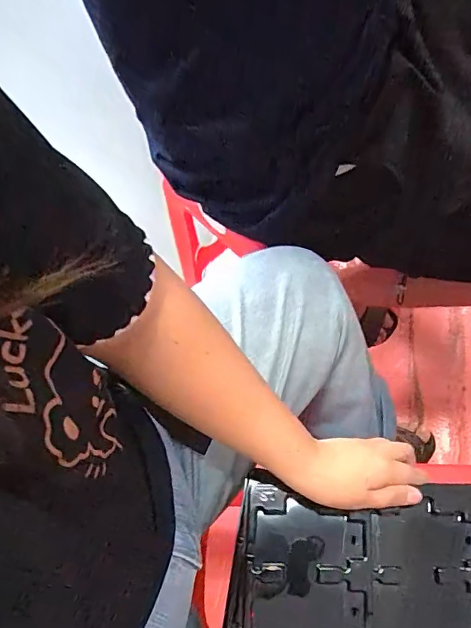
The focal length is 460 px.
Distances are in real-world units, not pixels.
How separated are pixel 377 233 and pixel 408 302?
0.21 metres

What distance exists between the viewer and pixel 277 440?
357 mm

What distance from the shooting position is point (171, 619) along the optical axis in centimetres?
30.8

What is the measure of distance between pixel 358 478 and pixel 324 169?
318 mm

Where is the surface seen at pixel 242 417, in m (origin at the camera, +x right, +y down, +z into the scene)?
(0.006, 0.084, 0.351)

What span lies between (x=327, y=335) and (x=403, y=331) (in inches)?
23.21

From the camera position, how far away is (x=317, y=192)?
0.54 metres

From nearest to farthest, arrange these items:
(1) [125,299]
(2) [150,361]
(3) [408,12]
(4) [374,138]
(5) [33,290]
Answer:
(5) [33,290] → (1) [125,299] → (2) [150,361] → (4) [374,138] → (3) [408,12]

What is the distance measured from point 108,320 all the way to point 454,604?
364 mm

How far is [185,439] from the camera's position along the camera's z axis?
16.23 inches

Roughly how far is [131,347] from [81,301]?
0.219 ft

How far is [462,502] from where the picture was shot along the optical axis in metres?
0.38

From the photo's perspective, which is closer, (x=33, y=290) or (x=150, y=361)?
(x=33, y=290)

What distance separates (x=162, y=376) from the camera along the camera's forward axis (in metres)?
0.34

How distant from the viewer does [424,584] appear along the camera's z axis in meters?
0.35

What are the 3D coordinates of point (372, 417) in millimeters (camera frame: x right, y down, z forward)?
(193, 150, 608)

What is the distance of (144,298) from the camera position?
30.6 cm

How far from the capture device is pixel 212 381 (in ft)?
1.12

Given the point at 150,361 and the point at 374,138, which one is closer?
the point at 150,361

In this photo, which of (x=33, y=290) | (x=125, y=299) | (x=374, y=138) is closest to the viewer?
(x=33, y=290)

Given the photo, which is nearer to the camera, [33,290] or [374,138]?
[33,290]

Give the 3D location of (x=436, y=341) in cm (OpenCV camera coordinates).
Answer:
(47.1, 7.3, 103.2)

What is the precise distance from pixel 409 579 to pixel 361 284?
0.49 metres
